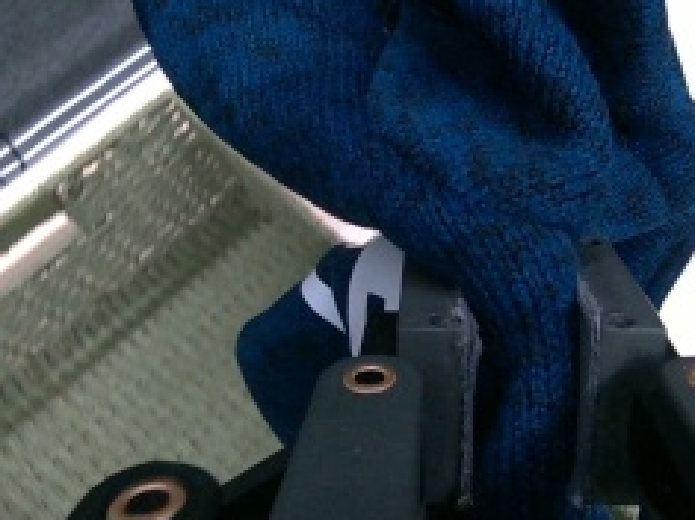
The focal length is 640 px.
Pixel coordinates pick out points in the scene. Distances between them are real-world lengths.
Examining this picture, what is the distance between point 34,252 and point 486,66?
1.150ft

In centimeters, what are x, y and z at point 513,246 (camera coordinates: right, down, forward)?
(2.2, -0.2, 8.5)

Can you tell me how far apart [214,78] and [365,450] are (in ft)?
0.239

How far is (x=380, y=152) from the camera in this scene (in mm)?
93

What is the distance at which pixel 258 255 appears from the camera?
0.442 meters

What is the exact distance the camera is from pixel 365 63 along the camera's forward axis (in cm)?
10.5

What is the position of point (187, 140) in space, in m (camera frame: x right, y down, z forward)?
(-0.092, -0.071, 0.394)

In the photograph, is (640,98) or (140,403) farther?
(140,403)

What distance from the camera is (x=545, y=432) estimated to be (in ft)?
0.273

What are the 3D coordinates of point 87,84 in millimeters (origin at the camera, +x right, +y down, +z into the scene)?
(-530, -365, 1408)

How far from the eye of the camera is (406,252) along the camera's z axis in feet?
0.303

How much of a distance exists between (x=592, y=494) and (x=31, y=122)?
1.504m

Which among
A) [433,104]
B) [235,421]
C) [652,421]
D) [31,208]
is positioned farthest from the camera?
[235,421]

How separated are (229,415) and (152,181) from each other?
14.8 cm

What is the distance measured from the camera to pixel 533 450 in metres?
0.084

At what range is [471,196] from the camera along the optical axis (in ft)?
0.288

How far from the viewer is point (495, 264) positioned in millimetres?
84

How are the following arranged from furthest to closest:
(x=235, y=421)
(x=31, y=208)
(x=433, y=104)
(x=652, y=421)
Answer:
(x=235, y=421) > (x=31, y=208) > (x=433, y=104) > (x=652, y=421)

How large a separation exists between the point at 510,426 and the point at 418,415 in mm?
24

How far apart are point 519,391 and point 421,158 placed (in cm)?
3.5

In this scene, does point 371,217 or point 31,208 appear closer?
point 371,217

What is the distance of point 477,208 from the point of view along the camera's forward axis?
0.087m

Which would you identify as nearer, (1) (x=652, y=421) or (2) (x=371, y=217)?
(1) (x=652, y=421)
